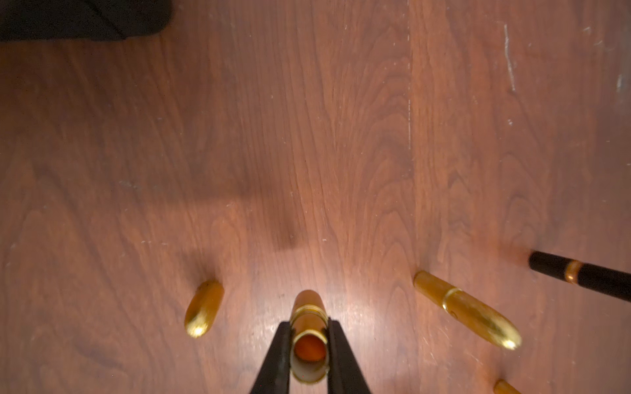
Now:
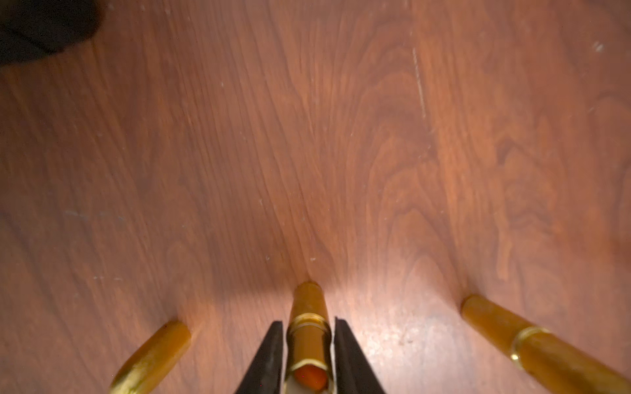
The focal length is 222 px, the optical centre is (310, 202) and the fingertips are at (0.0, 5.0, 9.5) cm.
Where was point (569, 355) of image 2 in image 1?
[471, 300]
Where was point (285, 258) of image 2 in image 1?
[304, 237]
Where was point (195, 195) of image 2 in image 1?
[240, 182]
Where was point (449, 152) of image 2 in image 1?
[421, 175]
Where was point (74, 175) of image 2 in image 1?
[130, 150]
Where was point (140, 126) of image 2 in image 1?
[198, 117]
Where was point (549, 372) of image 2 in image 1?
[461, 310]
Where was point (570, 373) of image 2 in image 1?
[470, 309]
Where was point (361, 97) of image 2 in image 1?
[371, 127]
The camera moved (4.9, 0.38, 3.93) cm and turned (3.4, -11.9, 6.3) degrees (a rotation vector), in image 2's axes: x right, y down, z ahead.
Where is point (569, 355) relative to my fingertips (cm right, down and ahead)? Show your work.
Same point in image 1: (471, 300)
Lens distortion: small
Corrected for the turn = (471, 300) rotated by (-3.4, 11.9, -6.3) degrees = (577, 314)
Shift in y = 314 − 355 = -41 px
Pixels from centre = 314 − 202 = 112 px
Depth = (focal length × move down − pixels from centre × move ahead) ÷ shift = (222 × 0.38 − 112 × 3.93) ÷ (-41) = (84.36 − 440.16) ÷ (-41) = -355.8 ÷ (-41) = 8.7 cm
Right of the camera ≈ 10.2 cm
Down from the camera ≈ 5.6 cm
Offset = (right, down, depth) − fingertips = (10.2, 5.6, 8.7) − (0.0, 5.0, 9.5) = (10.2, 0.6, -0.8) cm
If I closed now, would that point be between the fingertips? no
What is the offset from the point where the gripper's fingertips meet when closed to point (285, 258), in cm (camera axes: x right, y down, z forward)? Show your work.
Same point in image 1: (304, 237)
Lens distortion: small
Corrected for the turn = (304, 237) rotated by (-3.4, 11.9, -6.3) degrees = (355, 249)
Shift in x = 355 − 285 = 70 px
Pixels from centre = 355 − 310 = 45 px
Depth = (focal length × move right − pixels from centre × move ahead) ÷ shift = (222 × 4.9 − 45 × 3.93) ÷ 70 = (1087.8 − 176.85) ÷ 70 = 910.95 ÷ 70 = 13.0 cm
Right of the camera ≈ -1.5 cm
Down from the camera ≈ 3.0 cm
Offset = (right, down, depth) − fingertips = (-1.5, 3.0, 13.0) − (0.0, 5.0, 9.5) = (-1.5, -2.0, 3.5) cm
If I closed now, would that point be between the fingertips? no
